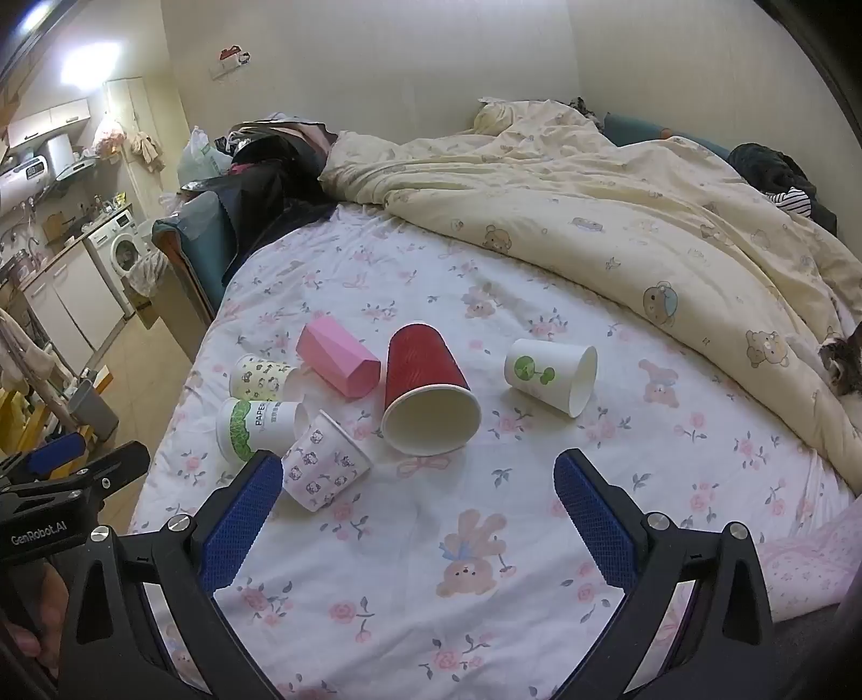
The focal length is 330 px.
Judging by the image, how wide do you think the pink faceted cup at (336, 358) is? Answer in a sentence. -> The estimated width of the pink faceted cup at (336, 358) is 58 mm.
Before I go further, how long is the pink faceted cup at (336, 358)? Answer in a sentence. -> The true length of the pink faceted cup at (336, 358), not its pixel size, is 109 mm.
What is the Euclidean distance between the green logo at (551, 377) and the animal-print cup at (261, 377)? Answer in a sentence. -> The direct distance between the green logo and the animal-print cup at (261, 377) works out to 295 mm.
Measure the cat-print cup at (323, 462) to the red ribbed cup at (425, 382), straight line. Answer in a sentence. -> The direct distance between the cat-print cup at (323, 462) and the red ribbed cup at (425, 382) works out to 105 mm.
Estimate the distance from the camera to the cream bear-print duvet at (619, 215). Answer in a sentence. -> The depth of the cream bear-print duvet is 464 mm.
